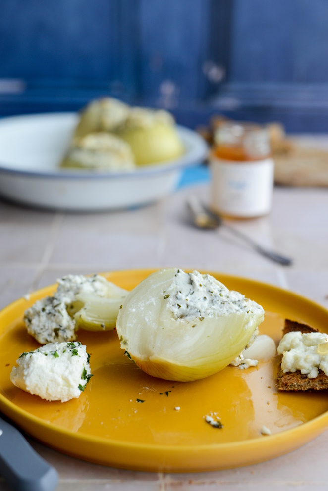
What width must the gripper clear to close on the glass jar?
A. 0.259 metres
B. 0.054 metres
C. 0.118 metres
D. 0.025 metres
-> B
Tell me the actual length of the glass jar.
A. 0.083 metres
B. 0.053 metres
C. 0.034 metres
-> A
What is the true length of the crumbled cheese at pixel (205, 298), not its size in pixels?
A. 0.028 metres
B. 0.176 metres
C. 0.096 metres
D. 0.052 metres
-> D
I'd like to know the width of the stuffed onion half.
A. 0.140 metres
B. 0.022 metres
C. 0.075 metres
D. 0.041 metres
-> C
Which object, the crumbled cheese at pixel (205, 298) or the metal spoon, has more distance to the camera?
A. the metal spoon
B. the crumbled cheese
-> A
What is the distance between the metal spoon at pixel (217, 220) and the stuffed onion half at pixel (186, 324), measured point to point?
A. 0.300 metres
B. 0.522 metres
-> A
